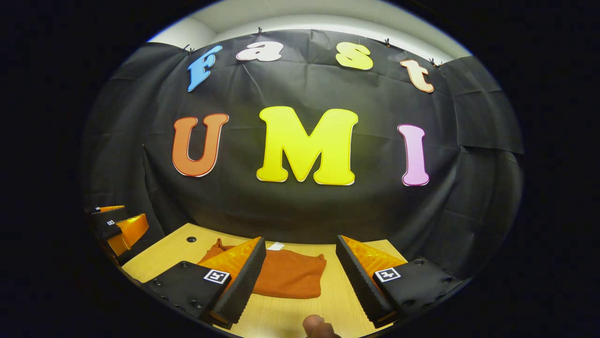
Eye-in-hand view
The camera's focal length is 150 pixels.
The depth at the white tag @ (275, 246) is 63.0 centimeters.
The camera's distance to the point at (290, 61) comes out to 52.4 centimeters.
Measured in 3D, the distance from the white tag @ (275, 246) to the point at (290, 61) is 99.7 centimeters.
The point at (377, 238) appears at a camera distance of 63.7 centimeters.
